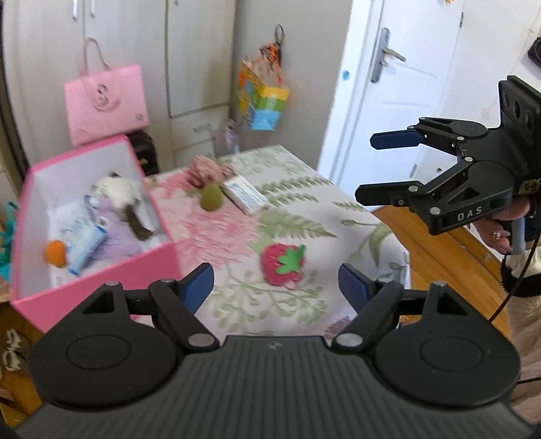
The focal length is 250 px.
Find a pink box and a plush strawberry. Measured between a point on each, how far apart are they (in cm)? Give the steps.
Pink box: at (61, 180), depth ≈ 33.6 cm
Plush strawberry: at (282, 261), depth ≈ 32.6 cm
Gap in the image plane ≈ 41.6 cm
Depth gap = 33.6 − 32.6 = 1.0 cm
Straight-line distance = √(gap in the image plane² + depth gap²) = √(41.6² + 1.0²) = 41.6 cm
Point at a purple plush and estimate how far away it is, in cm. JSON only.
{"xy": [121, 244], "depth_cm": 30.5}
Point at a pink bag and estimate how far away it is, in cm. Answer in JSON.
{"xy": [106, 104], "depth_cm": 71.5}
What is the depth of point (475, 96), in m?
1.03
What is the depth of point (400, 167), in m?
1.36
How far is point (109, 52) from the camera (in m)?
0.68
